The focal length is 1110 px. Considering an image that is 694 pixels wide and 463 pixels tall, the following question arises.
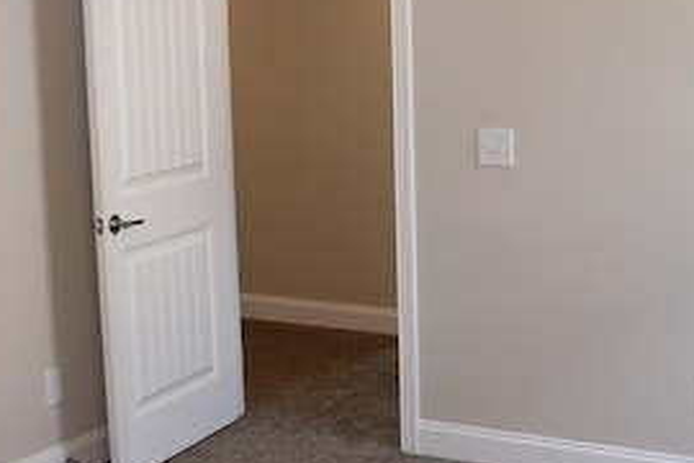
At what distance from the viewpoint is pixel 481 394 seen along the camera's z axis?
399cm

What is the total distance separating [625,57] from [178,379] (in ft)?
6.45

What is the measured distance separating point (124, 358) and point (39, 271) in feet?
1.37

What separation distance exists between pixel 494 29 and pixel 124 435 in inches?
74.1

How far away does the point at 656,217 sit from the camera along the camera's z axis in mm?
3576

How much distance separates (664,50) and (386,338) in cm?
257

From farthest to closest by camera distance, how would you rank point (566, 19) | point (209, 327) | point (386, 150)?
point (386, 150) → point (209, 327) → point (566, 19)

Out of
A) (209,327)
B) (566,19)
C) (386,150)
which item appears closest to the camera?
(566,19)

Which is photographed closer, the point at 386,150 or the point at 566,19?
the point at 566,19

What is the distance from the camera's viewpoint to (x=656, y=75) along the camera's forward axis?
351cm

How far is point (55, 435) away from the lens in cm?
394

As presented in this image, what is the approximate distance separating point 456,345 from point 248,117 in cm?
244

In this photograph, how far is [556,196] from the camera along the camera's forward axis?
3731mm

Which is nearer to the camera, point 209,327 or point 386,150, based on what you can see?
point 209,327

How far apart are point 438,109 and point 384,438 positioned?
129cm

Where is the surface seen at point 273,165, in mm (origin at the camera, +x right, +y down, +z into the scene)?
(-394, -355, 5980)

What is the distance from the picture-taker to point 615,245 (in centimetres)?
366

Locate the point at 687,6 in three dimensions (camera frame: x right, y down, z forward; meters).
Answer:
(1.07, -0.71, 3.44)

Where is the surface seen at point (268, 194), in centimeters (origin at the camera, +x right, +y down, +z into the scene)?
(-42, -20, 603)

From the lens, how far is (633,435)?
3742mm

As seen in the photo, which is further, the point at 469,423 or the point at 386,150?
the point at 386,150

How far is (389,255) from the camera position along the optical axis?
573 cm

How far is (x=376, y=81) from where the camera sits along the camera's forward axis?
5.59 metres
